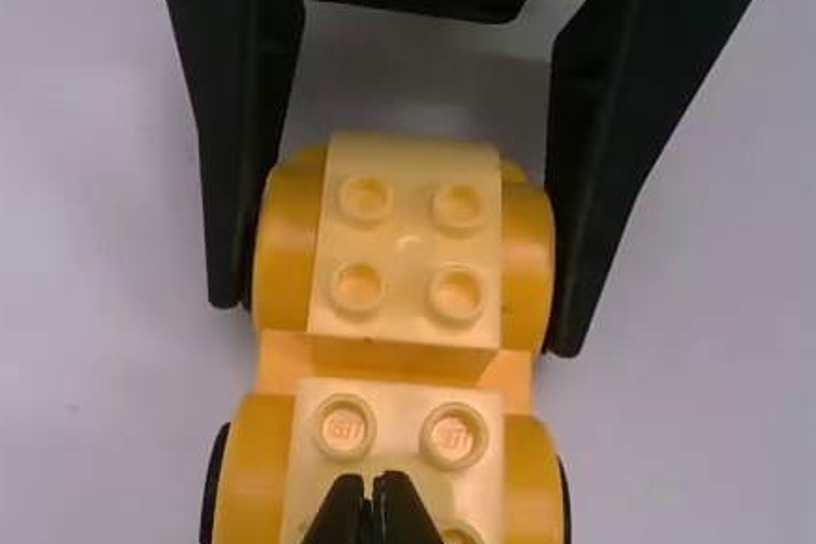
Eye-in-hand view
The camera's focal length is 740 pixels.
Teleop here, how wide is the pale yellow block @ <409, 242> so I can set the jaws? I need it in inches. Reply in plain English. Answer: To grasp the pale yellow block @ <409, 242>, the gripper must open about 1.3 inches.
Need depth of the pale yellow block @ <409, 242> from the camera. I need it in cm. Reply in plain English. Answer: The pale yellow block @ <409, 242> has a depth from the camera of 12.8 centimeters.
